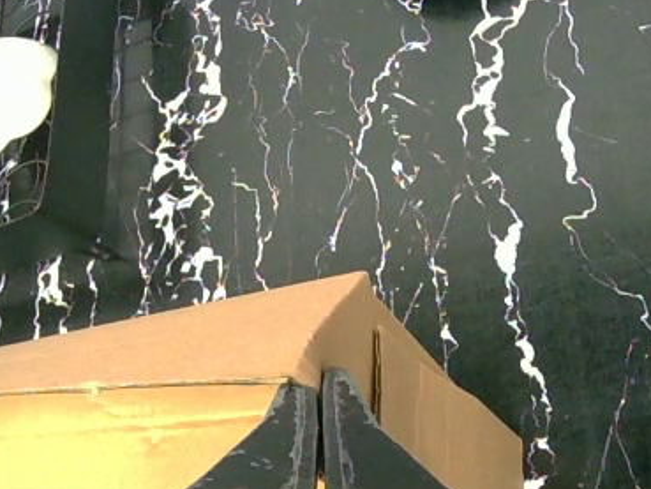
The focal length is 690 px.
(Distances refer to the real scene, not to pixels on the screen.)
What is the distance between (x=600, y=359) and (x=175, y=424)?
21.2 cm

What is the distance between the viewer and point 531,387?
0.323 metres

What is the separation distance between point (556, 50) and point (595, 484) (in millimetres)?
228

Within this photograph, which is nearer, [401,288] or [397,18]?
[401,288]

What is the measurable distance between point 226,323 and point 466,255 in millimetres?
214

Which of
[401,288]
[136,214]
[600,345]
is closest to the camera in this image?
[600,345]

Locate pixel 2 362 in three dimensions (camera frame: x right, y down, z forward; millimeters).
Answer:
(-100, 37, 211)

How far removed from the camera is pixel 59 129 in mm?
434

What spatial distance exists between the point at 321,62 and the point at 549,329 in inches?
8.99

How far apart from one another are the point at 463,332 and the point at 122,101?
32.2 cm

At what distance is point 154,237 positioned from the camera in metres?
0.462

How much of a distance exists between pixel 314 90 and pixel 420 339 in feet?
0.596

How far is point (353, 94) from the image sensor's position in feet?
1.420

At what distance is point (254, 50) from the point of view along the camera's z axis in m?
0.484

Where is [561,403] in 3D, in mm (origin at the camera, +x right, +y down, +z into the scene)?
(109, 73, 314)

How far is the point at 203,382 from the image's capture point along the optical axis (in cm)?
13.4

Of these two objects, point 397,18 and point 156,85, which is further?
point 156,85

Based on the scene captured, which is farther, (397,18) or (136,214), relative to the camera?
(136,214)

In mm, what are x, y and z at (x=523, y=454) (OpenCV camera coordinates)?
(91, 97, 313)

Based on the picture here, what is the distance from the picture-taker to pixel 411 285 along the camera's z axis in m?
0.369

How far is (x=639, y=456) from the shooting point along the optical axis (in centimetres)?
29.2

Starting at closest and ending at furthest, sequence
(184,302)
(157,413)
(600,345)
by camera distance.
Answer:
(157,413) → (600,345) → (184,302)

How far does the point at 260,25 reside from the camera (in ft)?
1.611
